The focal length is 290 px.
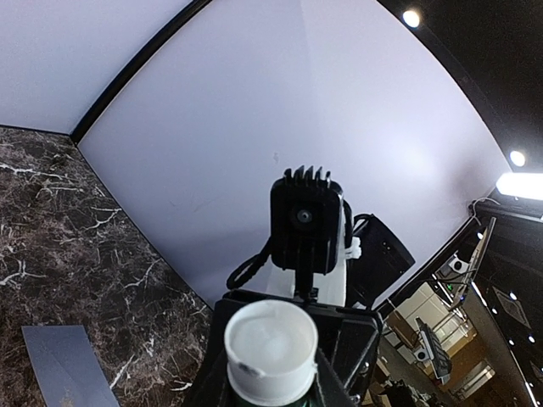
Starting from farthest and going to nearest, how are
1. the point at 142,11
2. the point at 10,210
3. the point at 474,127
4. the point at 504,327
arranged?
1. the point at 504,327
2. the point at 474,127
3. the point at 142,11
4. the point at 10,210

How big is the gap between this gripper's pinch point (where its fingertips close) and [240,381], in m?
0.034

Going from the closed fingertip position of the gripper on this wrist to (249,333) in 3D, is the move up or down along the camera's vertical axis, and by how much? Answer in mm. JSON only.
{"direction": "up", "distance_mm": 24}

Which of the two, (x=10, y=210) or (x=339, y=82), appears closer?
(x=10, y=210)

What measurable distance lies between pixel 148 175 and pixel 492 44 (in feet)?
7.562

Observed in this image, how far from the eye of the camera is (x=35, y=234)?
0.405 meters

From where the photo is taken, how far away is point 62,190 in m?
0.551

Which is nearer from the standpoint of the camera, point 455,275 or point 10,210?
point 10,210

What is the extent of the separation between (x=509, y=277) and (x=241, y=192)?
17.352 ft

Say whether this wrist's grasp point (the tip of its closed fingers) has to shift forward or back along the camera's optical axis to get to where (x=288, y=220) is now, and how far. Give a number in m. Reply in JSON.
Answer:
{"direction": "forward", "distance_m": 0.063}

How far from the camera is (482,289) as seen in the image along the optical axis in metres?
4.370

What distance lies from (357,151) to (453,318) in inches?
213.96

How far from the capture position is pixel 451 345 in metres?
4.367

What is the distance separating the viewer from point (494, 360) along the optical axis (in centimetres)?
381.7

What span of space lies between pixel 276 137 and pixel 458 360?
5.951 m

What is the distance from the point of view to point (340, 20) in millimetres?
689

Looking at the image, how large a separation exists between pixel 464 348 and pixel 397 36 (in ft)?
19.572

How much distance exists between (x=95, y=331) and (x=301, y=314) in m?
0.459

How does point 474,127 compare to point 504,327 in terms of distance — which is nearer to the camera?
point 474,127

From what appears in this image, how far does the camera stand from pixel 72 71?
1.921ft

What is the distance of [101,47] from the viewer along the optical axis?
603 millimetres

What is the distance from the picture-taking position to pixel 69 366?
297mm

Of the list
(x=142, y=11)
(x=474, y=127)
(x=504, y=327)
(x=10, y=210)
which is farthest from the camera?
(x=504, y=327)

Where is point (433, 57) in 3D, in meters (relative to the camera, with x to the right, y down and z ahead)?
(0.486, -0.422, 0.663)

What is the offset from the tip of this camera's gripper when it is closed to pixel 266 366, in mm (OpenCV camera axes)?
(-2, -18, -35)

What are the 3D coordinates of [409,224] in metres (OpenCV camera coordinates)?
(0.391, 0.053, 0.720)

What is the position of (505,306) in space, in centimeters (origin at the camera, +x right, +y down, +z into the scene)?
(450.6, 190.6, 391.3)
